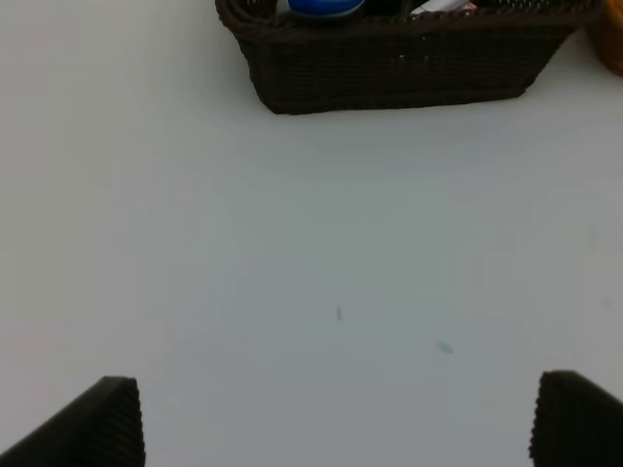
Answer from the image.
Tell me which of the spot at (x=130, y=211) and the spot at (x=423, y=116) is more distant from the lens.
the spot at (x=423, y=116)

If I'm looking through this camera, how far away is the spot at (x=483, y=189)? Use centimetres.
50.2 cm

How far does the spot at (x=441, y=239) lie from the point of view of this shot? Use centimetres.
47.1 cm

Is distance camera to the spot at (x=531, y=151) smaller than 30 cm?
no

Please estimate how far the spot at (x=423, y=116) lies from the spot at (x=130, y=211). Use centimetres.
25.6 cm

